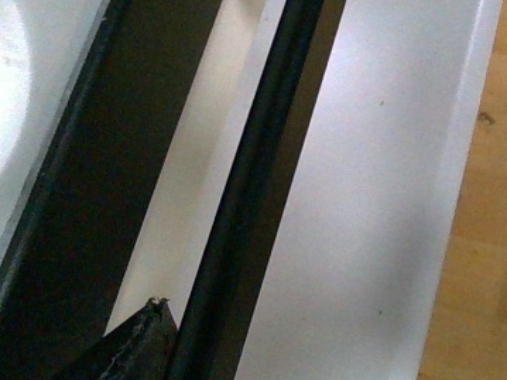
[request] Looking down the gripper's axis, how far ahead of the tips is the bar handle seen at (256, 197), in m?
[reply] About 0.007 m
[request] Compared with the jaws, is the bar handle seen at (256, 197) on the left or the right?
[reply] Left
